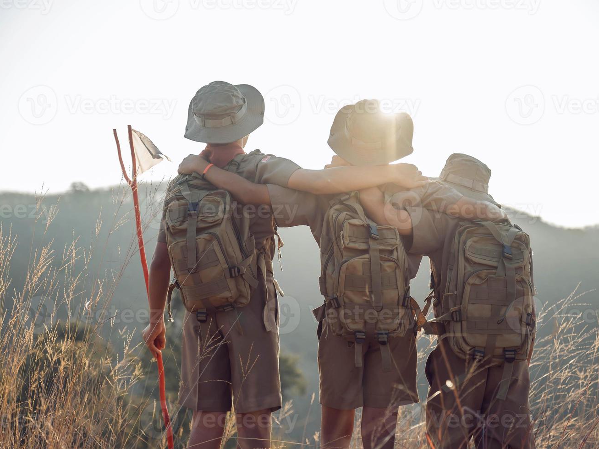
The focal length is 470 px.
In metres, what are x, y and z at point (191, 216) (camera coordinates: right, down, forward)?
(-0.58, -0.05, 2.54)

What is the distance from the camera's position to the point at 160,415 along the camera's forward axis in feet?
11.6

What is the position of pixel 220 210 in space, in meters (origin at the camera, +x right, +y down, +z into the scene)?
(-0.42, -0.07, 2.52)

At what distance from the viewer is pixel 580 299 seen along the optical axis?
34286 mm

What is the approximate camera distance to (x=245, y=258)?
257 centimetres

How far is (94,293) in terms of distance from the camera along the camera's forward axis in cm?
248

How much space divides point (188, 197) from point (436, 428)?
6.13ft

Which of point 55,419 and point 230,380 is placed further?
point 230,380

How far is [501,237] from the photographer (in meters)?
2.61

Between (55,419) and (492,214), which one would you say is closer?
(55,419)

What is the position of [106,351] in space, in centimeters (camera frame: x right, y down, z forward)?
(-102, 67, 251)

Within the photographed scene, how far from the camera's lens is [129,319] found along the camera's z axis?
3.31 m

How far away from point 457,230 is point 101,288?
1949 millimetres

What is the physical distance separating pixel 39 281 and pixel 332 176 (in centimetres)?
197

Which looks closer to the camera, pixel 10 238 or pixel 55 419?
pixel 55 419

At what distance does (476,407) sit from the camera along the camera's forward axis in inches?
102

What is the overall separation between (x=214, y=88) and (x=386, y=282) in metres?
1.53

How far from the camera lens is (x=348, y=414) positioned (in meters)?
2.53

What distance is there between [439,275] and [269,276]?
39.1 inches

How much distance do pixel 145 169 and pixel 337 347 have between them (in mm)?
1622

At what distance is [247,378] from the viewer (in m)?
2.49
